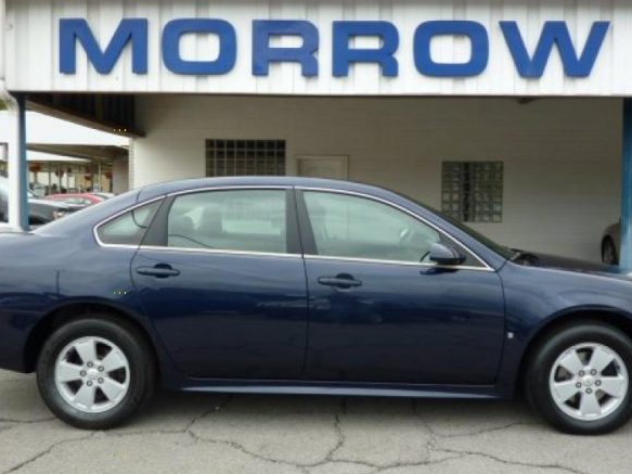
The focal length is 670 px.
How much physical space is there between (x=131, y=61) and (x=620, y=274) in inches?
220

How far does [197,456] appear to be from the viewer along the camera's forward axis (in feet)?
12.5

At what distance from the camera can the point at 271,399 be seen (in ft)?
15.7

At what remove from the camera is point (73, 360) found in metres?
4.17

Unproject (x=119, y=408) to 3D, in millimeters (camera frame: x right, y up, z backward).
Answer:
(-1200, -1048, -4136)

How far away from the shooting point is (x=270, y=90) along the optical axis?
756 cm

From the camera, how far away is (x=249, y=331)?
4.05 m

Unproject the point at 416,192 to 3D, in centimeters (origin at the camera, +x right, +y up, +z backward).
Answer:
(180, 79, -1197)

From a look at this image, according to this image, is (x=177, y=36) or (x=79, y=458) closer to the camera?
(x=79, y=458)

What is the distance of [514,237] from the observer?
1190 cm

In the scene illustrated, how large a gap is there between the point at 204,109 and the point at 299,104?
5.64 feet

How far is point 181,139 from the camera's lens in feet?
40.0

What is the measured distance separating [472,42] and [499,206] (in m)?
5.08

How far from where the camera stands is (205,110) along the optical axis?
1209 centimetres

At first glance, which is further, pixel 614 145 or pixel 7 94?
pixel 614 145

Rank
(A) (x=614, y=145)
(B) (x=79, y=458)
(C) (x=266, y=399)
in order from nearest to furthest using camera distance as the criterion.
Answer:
(B) (x=79, y=458) → (C) (x=266, y=399) → (A) (x=614, y=145)

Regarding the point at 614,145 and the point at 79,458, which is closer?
the point at 79,458

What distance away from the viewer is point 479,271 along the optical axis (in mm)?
4073

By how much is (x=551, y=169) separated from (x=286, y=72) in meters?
6.31

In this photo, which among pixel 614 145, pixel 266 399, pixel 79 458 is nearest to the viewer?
pixel 79 458

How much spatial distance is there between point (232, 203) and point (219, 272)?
1.63 ft

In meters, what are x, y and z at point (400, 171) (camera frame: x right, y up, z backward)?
(1.52, 1.16, -11.99)

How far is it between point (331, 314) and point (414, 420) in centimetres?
99
